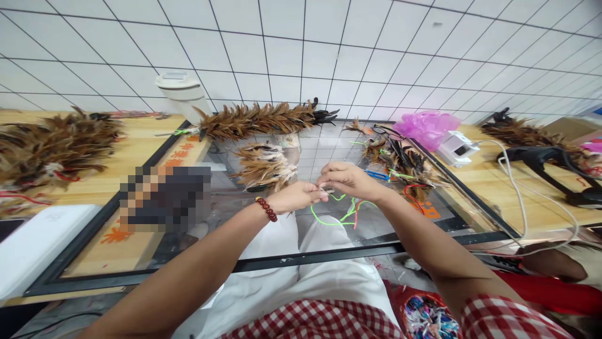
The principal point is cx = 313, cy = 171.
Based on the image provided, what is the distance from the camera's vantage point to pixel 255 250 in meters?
0.395

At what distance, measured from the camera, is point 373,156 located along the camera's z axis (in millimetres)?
451

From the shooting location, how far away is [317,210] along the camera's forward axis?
42.17 inches

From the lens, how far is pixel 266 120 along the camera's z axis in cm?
44.8

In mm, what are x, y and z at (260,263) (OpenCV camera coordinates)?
(-83, 191, 231)

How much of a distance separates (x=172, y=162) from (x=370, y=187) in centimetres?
46.2

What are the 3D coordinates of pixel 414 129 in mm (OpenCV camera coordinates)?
(360, -194, 527)

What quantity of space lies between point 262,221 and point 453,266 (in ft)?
0.946

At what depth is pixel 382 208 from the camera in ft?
0.853

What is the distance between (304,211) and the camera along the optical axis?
105.9 cm

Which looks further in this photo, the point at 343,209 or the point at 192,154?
the point at 343,209

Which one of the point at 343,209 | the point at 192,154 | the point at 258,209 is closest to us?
the point at 258,209

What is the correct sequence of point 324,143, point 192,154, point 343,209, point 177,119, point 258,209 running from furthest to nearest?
point 343,209 > point 324,143 > point 177,119 > point 192,154 > point 258,209

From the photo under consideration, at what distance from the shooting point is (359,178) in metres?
0.248

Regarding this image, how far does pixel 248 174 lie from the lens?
0.337 meters

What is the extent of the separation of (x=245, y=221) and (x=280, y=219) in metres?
0.279

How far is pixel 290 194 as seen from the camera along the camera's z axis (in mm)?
250

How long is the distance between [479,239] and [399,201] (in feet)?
0.733

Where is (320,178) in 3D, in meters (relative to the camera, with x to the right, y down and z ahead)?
(0.014, 0.018, 0.274)

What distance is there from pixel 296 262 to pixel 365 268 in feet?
1.009

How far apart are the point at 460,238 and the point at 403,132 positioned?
0.472 metres

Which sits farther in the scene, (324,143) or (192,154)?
(324,143)
